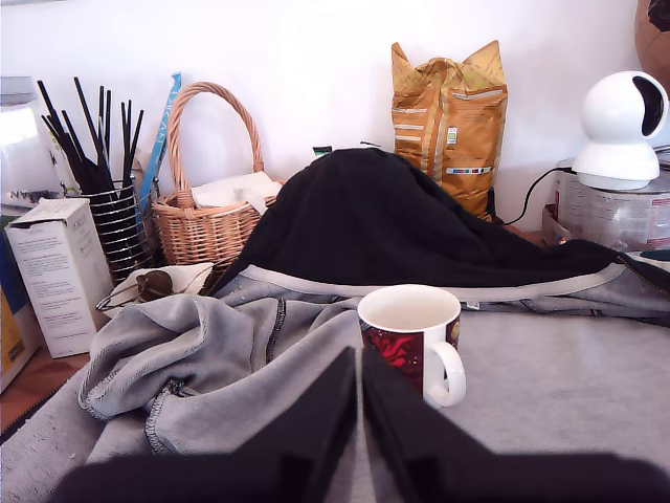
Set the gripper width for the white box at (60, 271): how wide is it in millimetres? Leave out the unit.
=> 98
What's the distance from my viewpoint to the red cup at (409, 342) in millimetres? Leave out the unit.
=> 361
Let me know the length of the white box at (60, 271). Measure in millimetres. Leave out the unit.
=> 177
